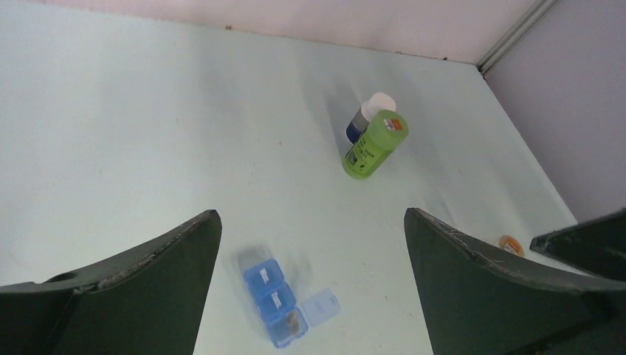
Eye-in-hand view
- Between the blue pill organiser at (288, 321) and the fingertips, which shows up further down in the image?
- In the image, the blue pill organiser at (288, 321) appears further down.
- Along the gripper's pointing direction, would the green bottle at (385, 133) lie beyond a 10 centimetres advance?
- yes
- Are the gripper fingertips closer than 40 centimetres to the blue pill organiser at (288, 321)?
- yes
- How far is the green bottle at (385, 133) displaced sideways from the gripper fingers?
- About 9.1 centimetres right.
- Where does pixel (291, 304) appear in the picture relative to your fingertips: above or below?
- In the picture, pixel (291, 304) is below the fingertips.
